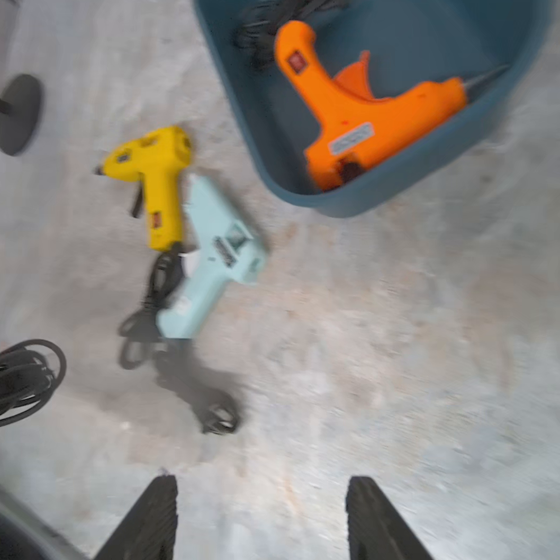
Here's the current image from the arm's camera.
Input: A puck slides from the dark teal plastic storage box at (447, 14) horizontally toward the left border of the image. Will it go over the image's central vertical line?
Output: yes
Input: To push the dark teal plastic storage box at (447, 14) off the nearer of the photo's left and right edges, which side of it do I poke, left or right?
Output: left
